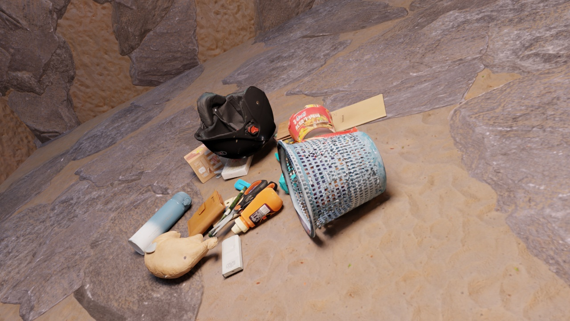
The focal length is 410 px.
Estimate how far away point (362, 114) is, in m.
1.296
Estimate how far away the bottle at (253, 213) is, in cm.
105.5
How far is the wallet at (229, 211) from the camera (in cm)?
116.2
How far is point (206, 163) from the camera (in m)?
1.379
